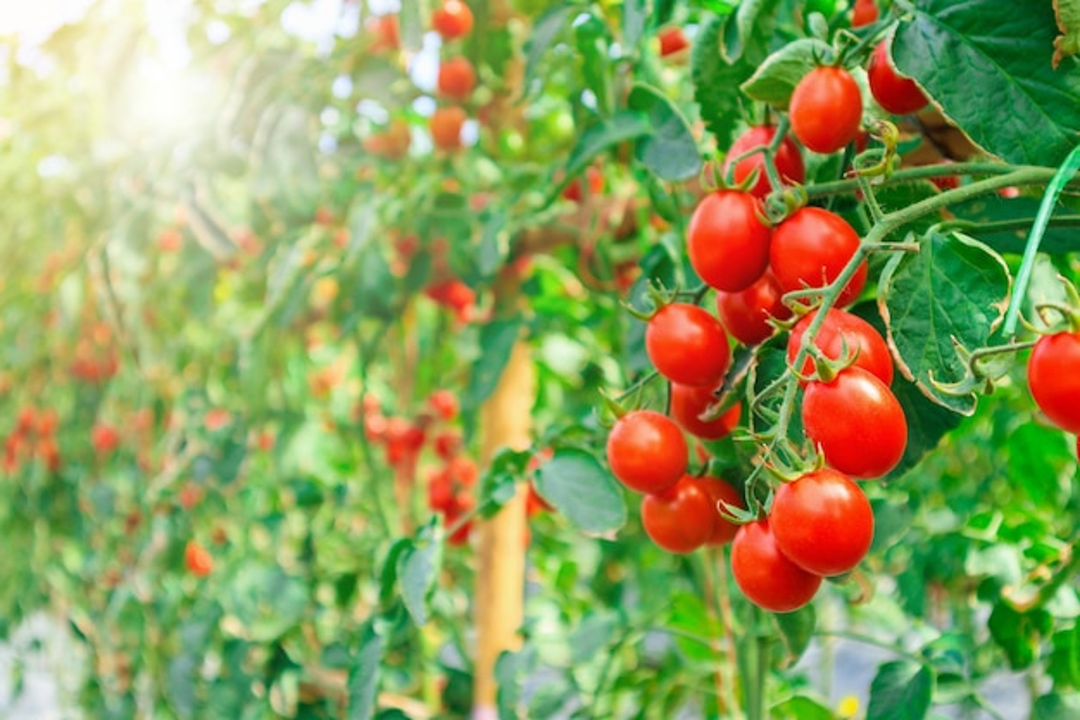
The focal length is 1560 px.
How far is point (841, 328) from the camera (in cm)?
54.0
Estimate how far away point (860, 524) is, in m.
0.537
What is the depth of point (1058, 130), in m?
0.555
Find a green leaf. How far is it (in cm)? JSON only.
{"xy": [942, 309], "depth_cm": 55.6}
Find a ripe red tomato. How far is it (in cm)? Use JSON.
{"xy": [856, 423], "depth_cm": 52.6}
